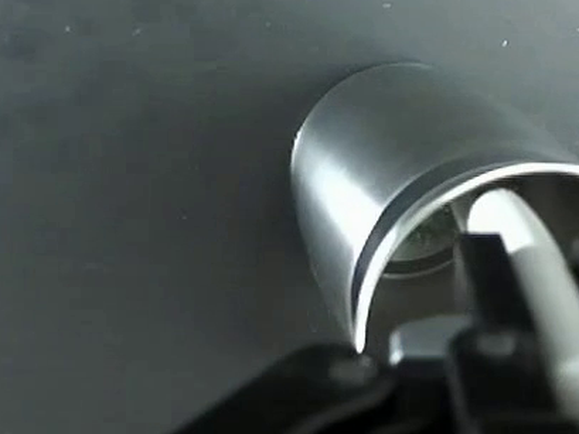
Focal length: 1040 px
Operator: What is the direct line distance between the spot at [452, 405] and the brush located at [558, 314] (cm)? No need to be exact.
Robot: The straight-line distance between the spot at [452, 405] and the brush located at [558, 314] is 3cm.
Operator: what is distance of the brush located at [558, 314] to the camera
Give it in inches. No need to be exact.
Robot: The estimated depth of the brush located at [558, 314] from the camera is 6in.
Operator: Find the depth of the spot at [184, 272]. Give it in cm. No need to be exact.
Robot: From where the picture was taken, the spot at [184, 272] is about 47cm away.
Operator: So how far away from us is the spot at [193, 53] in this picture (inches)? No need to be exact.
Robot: The distance between the lens and the spot at [193, 53] is 18in.
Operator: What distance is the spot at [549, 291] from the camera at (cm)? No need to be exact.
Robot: The z-distance from the camera to the spot at [549, 291] is 15cm.
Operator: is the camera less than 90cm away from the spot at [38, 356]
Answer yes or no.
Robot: yes
